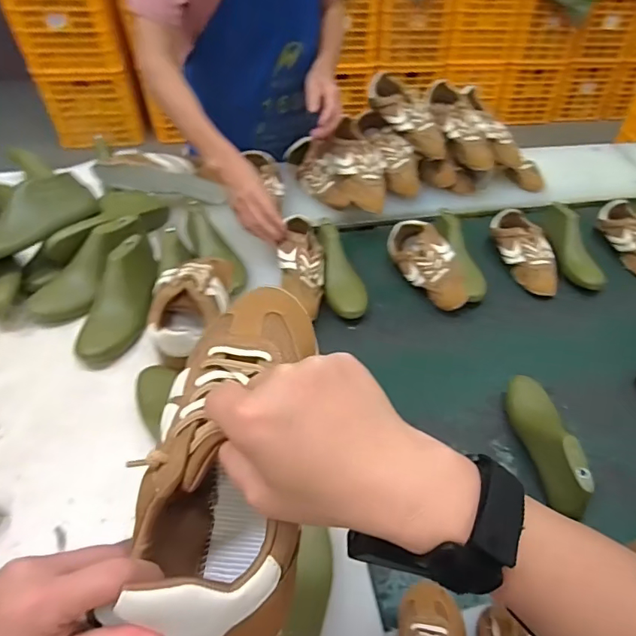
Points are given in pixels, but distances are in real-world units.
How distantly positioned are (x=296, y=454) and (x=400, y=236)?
90.5cm

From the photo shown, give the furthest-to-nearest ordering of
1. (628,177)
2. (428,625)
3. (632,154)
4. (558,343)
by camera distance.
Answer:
(632,154), (628,177), (558,343), (428,625)

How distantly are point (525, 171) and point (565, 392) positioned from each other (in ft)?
2.094

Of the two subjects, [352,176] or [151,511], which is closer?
[151,511]

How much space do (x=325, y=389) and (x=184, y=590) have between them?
0.391ft

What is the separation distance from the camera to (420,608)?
494mm

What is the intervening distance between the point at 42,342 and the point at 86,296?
0.108 meters

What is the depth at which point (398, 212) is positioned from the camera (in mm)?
1143

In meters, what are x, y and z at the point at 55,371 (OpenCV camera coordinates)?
(-0.397, 0.090, 0.812)

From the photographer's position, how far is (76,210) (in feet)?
3.254

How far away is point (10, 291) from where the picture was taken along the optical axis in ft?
2.879

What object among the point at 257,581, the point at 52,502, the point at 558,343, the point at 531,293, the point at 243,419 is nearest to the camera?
the point at 243,419

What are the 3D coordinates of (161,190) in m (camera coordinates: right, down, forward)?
(-0.325, -0.263, 1.160)

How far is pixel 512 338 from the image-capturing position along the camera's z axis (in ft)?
2.959

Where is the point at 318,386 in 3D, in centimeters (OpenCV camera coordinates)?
(0.1, 3.2, 21.8)

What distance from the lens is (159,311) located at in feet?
2.584

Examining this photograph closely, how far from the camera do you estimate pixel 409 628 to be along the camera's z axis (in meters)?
0.469

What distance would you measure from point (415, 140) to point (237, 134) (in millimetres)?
400

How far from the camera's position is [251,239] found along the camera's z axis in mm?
996

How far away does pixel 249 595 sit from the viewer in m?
0.233

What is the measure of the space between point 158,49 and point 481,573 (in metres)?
1.029

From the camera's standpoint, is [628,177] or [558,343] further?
[628,177]

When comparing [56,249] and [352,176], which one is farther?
[352,176]
